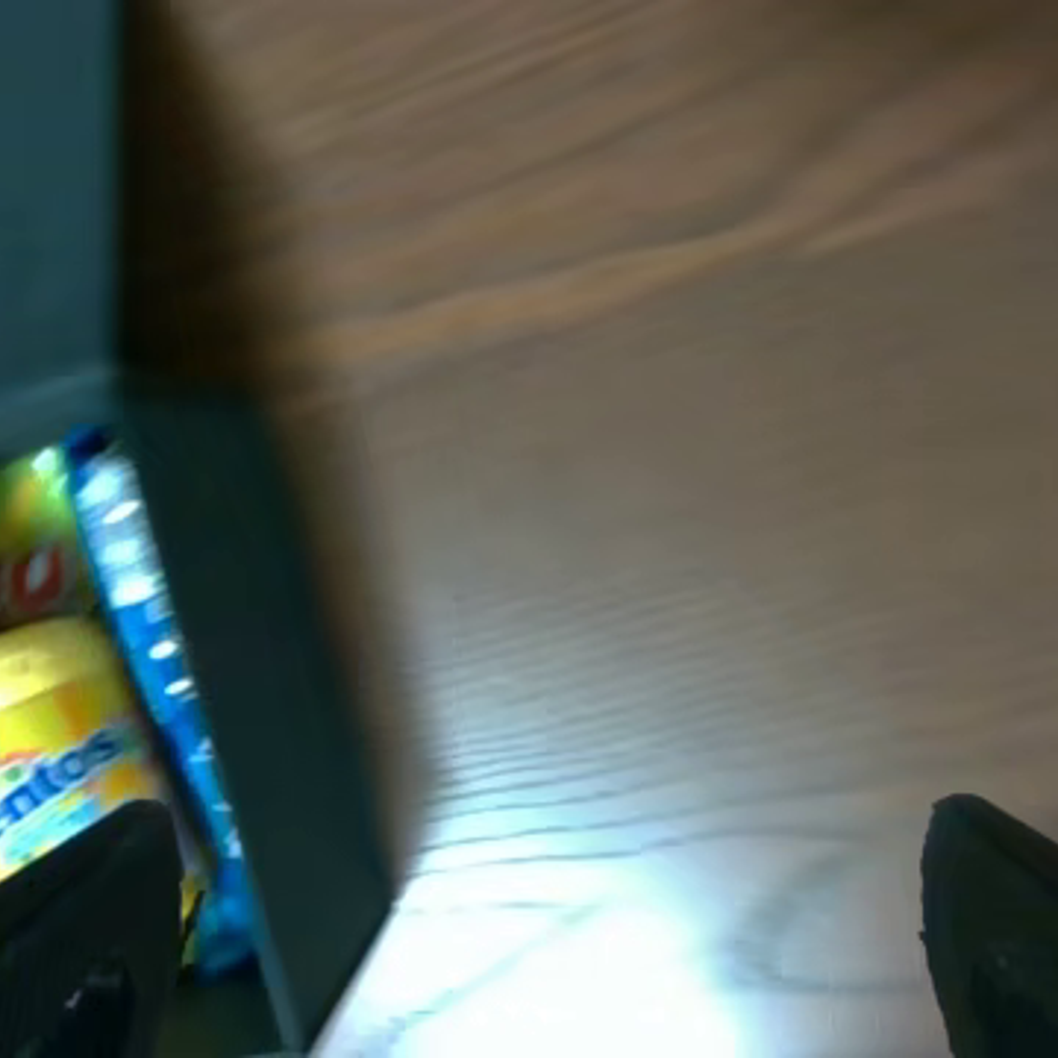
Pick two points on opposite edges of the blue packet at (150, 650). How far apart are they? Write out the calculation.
Physical size ≈ 16.3 cm
Edge pixels: (95, 442), (234, 965)
Size in pixels = √((234 - 95)² + (965 - 442)²) = 541 px
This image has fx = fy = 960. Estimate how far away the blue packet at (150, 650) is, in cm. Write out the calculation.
Depth = focal length × physical size / size in pixels = 960 × 16.3 / 541 = 28.9 cm
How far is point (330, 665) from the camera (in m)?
0.314
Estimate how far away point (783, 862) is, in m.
0.301
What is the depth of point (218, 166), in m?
0.305
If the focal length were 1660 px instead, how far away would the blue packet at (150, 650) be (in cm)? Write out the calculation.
Depth = focal length × physical size / size in pixels = 1660 × 16.3 / 541 = 50.0 cm
